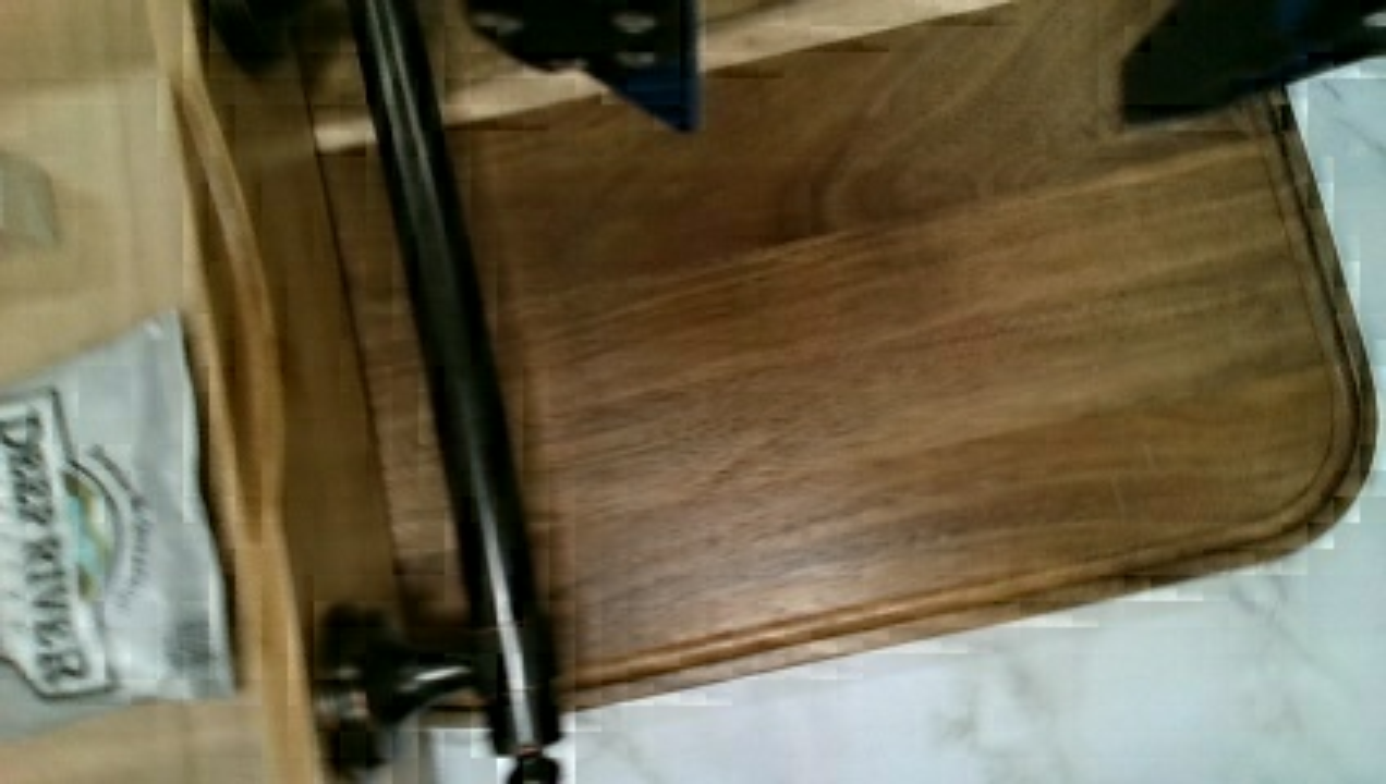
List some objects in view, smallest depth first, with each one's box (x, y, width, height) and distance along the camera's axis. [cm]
1. black metal rod: [346, 0, 213, 755]; 30.9 cm
2. silver snack bag: [0, 314, 232, 424]; 32.0 cm
3. wooden drawer: [0, 0, 389, 784]; 36.6 cm
4. brown wooden cutting board: [324, 0, 1049, 706]; 37.5 cm

